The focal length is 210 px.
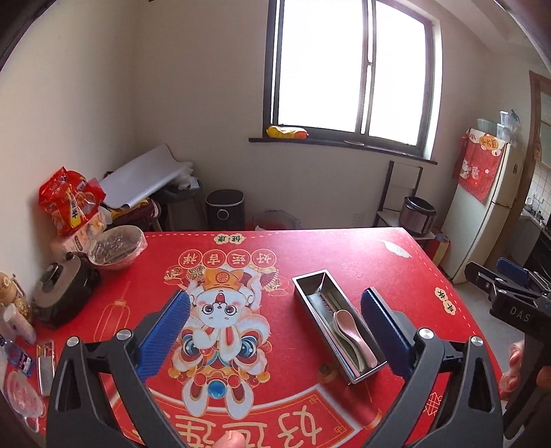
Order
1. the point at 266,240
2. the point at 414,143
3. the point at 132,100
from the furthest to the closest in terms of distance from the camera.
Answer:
the point at 414,143, the point at 132,100, the point at 266,240

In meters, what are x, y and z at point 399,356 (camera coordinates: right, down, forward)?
(0.053, 0.053, 0.065)

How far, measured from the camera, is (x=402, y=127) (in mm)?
1360

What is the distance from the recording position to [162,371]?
0.984 ft

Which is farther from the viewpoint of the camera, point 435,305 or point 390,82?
point 390,82

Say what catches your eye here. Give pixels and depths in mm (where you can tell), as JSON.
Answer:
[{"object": "pink spoon", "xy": [350, 327], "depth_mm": 392}, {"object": "red snack bag", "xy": [69, 200]}, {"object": "long steel utensil tray", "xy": [308, 300]}, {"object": "red printed tablecloth", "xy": [362, 255], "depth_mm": 629}, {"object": "dark pot", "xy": [60, 293]}]

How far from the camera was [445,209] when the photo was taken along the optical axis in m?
1.642

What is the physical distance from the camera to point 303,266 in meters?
0.585

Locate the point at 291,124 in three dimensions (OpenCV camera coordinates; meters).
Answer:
(0.116, -0.702, 1.304)

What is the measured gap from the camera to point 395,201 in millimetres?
1536

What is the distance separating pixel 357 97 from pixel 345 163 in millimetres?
520

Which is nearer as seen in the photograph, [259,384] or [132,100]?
[259,384]

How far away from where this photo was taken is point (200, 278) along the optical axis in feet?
1.715

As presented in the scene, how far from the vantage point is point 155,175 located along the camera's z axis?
96.8 cm

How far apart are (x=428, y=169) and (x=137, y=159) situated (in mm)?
2115

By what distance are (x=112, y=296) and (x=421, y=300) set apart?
2.776 feet

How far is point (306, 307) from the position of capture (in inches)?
17.42

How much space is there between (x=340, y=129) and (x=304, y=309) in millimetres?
1329
